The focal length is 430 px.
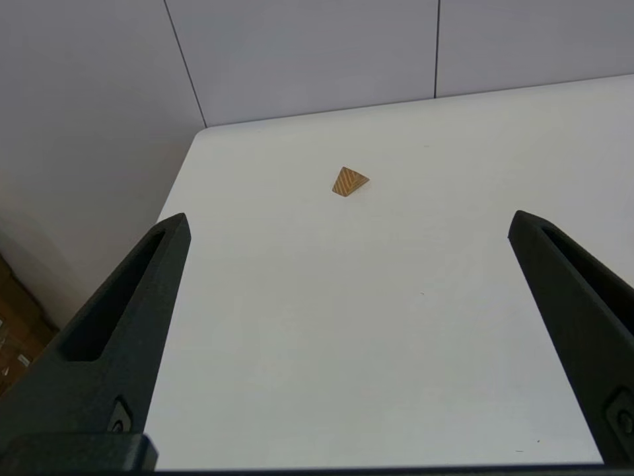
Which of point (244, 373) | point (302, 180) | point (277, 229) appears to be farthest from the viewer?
point (302, 180)

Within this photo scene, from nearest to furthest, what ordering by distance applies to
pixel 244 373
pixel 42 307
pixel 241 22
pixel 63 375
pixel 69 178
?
pixel 63 375 → pixel 244 373 → pixel 241 22 → pixel 69 178 → pixel 42 307

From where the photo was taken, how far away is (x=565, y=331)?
9.3 centimetres

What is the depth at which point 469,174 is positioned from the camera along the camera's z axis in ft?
1.79

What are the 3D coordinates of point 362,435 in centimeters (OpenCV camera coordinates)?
(3.4, 14.8, 31.5)

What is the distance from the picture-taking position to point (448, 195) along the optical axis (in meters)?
0.52

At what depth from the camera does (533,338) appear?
35.7cm

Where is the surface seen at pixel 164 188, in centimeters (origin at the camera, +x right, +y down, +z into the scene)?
(-30.4, -9.8, 85.8)

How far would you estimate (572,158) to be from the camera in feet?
1.77

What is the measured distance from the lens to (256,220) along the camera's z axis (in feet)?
1.74

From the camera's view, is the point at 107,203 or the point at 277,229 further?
the point at 107,203

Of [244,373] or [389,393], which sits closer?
[389,393]

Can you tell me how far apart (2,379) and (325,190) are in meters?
0.98

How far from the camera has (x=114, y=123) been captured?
0.77 m

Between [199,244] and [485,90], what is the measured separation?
0.53 m

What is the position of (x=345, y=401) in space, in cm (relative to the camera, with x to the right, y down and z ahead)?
(2.2, 13.1, 33.7)

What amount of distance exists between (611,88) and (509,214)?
1.235 ft

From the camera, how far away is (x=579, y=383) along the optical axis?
88mm

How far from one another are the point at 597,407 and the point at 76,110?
2.831 feet

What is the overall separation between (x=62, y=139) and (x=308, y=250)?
59.2 cm

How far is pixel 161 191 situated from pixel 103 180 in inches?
4.48

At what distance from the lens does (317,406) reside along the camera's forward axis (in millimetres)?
338

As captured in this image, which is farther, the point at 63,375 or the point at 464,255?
the point at 464,255
